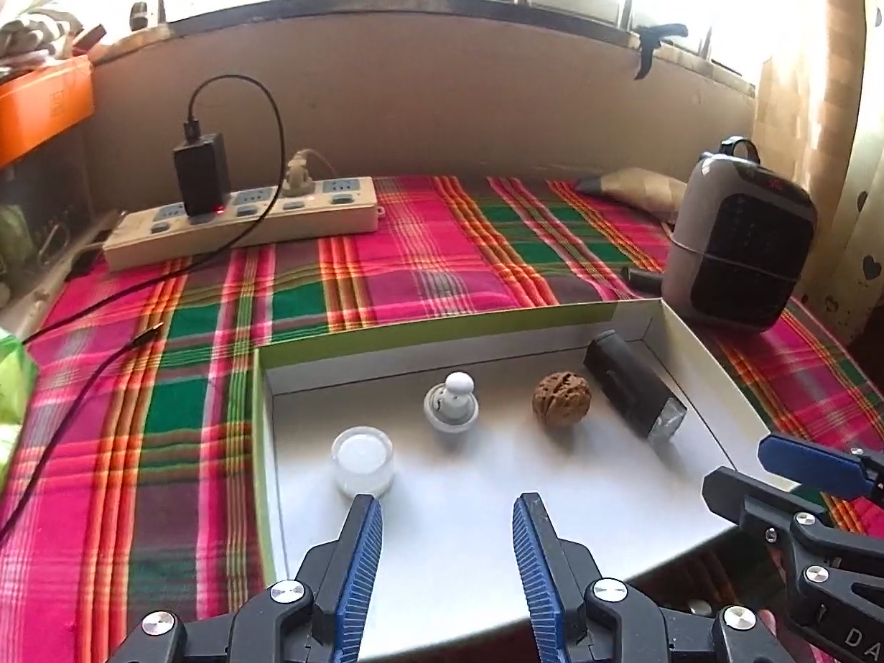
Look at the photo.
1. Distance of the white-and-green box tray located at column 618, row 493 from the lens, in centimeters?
Approximately 19.7 cm.
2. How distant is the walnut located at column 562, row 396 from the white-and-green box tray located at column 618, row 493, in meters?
Approximately 0.055 m.
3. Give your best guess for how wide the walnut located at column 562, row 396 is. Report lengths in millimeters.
Approximately 29 mm.
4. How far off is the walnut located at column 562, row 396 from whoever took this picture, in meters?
Approximately 0.205 m.
